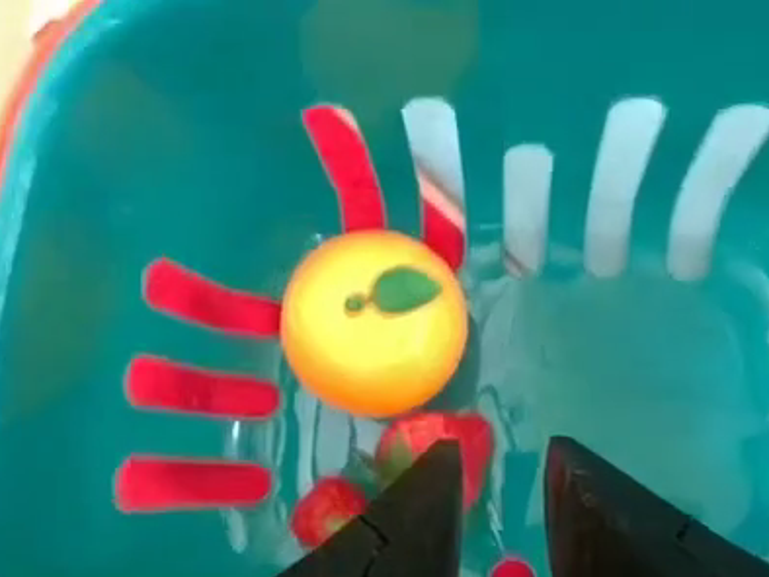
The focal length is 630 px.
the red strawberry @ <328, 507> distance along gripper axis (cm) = 6.2
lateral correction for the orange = left
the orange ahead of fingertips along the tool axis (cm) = 5.7
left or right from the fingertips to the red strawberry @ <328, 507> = left
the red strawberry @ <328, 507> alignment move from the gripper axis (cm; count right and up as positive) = -4.6, -4.9
